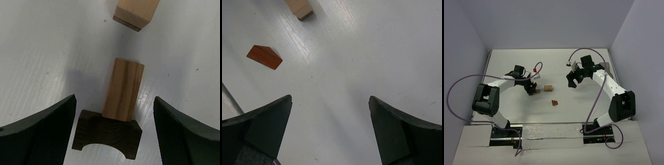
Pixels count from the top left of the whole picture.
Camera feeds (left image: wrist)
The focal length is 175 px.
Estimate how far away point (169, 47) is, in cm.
18.6
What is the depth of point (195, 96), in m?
0.194
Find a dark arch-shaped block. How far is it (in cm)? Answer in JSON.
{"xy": [107, 133], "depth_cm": 16.9}
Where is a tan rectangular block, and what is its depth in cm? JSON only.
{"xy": [123, 88], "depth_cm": 17.0}
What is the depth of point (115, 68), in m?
0.168
